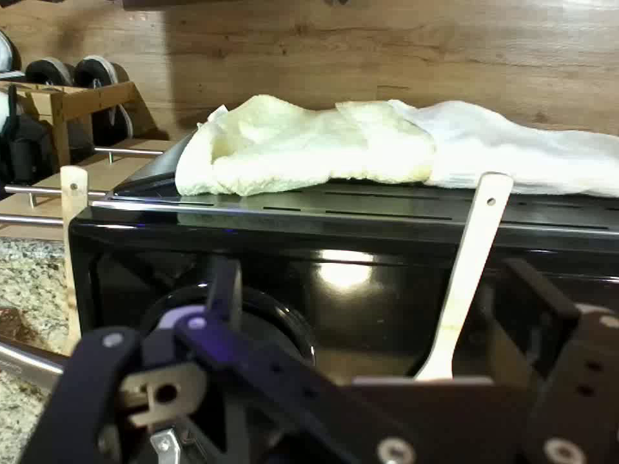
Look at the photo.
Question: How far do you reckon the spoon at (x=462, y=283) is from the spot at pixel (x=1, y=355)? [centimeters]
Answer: roughly 38.7cm

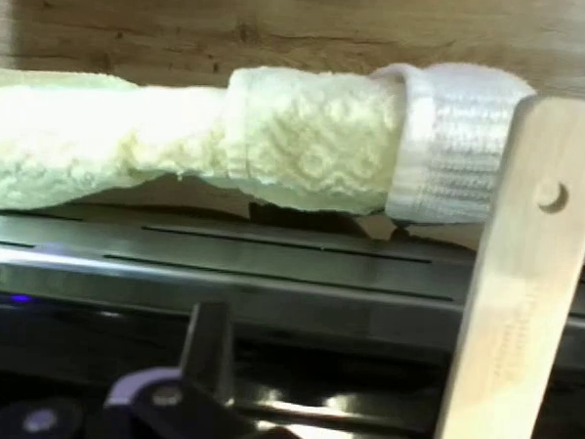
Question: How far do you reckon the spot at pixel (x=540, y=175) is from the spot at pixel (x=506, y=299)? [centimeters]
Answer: roughly 3.3cm

